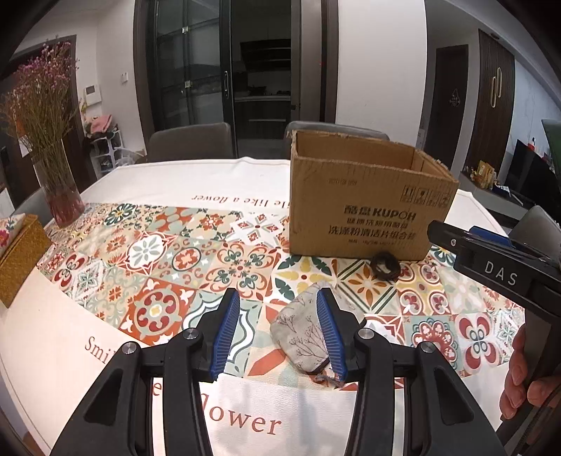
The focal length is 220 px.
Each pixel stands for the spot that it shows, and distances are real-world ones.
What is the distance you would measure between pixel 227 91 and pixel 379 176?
150.7cm

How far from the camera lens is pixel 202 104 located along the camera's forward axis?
1.371 metres

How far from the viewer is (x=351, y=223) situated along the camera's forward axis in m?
0.270

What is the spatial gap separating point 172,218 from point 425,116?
3.866 meters

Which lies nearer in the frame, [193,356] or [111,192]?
[193,356]

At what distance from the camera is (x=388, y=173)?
0.711ft

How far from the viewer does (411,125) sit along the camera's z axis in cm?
109.4

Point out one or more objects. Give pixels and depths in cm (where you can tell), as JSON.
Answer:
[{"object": "woven tissue box", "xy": [18, 252]}, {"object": "grey fabric pouch", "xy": [301, 337], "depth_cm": 21.1}]

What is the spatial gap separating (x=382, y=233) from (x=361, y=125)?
1245 mm

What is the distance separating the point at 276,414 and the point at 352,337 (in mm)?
155

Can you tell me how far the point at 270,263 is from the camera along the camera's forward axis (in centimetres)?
31.4

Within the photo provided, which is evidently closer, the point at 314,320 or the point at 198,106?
the point at 314,320

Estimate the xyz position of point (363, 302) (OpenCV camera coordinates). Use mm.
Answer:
(111, 83, 256)

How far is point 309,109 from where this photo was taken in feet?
4.449

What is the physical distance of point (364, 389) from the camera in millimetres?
51

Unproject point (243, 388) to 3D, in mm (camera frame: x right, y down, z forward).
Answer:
(-34, 150, 178)

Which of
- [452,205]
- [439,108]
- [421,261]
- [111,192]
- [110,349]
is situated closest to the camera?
[110,349]

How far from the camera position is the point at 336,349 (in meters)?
0.076
